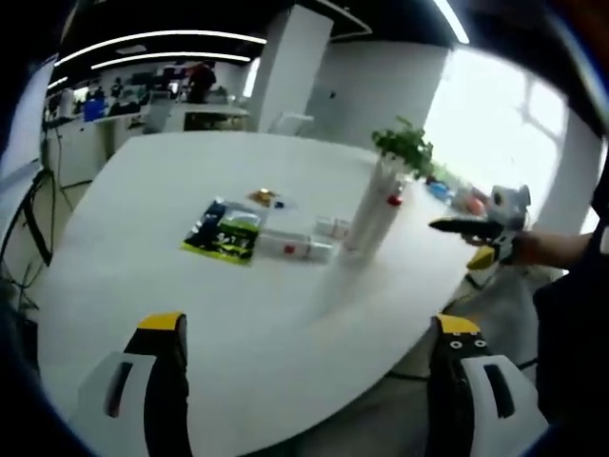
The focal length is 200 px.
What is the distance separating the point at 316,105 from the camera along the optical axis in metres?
3.297

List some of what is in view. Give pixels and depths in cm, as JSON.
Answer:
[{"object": "white table", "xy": [171, 200], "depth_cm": 35.9}, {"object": "green plant", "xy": [406, 147], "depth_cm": 89.0}, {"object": "white box", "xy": [296, 245], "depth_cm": 31.9}]

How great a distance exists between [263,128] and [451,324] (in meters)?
3.044

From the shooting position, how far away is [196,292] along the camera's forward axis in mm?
224

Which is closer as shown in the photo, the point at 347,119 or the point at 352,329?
the point at 352,329

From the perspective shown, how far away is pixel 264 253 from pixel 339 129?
328.1 centimetres

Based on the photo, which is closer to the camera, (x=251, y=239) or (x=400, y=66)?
(x=251, y=239)

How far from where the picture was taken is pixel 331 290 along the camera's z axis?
11.51 inches

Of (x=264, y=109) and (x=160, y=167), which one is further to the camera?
(x=264, y=109)

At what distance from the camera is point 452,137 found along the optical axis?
1.786 metres

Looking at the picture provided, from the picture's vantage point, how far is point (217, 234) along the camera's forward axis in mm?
315

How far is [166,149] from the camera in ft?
1.903

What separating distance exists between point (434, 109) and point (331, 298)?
2698 mm

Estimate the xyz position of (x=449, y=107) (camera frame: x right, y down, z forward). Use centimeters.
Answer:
(170.0, -146.5, 168.6)

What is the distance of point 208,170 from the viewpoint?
51.2 cm

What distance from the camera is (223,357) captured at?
0.170m

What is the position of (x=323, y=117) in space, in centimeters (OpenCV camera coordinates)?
(24.5, -198.3, 326.3)

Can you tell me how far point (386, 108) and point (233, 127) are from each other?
246.4 cm
